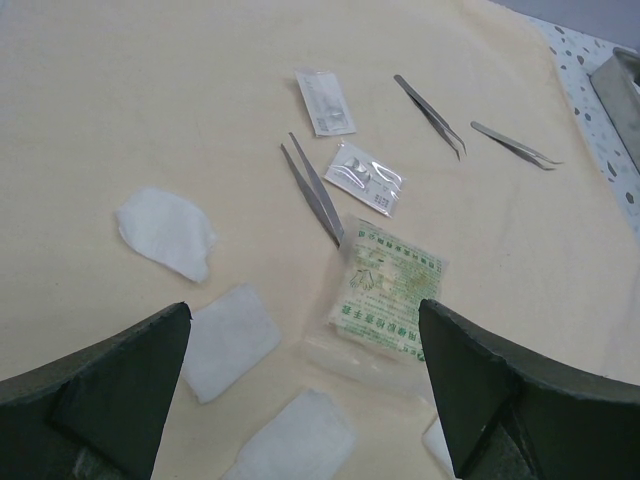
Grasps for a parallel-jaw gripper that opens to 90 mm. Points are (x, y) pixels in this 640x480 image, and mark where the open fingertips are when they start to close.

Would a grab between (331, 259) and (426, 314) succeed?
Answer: Yes

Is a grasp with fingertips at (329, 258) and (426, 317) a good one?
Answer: Yes

